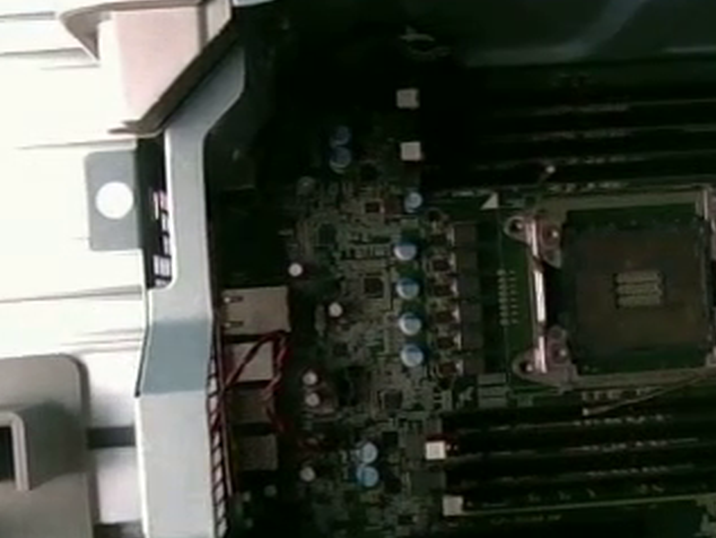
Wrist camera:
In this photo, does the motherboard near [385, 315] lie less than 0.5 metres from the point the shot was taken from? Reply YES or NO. YES
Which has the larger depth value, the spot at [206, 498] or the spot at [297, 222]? The more distant is the spot at [297, 222].
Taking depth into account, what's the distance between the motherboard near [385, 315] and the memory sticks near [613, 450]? 0.105 metres or so.
